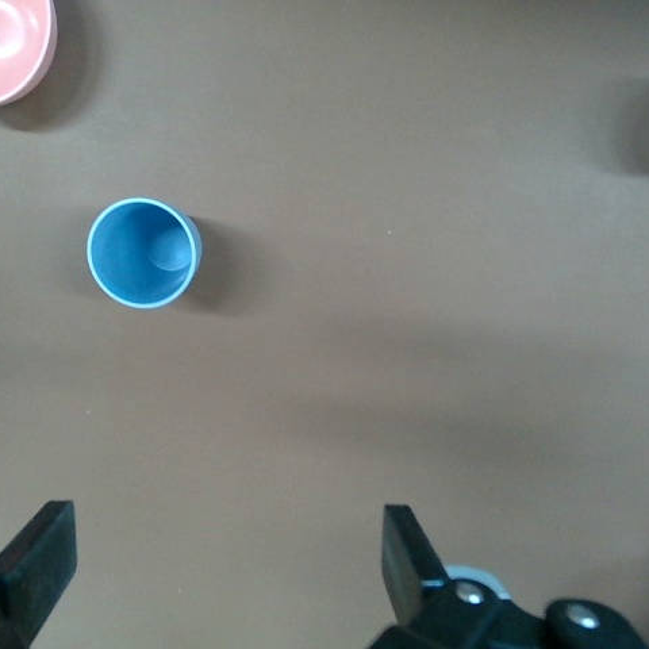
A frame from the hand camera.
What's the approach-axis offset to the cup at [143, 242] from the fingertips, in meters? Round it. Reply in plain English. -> For the fingertips to be even with the cup at [143, 242], the arm must advance 0.32 meters.
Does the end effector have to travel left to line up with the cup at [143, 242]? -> yes
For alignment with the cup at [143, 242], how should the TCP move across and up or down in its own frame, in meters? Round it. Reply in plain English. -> The alignment correction needed for the cup at [143, 242] in the gripper's frame is 0.10 meters to the left and 0.10 meters up.
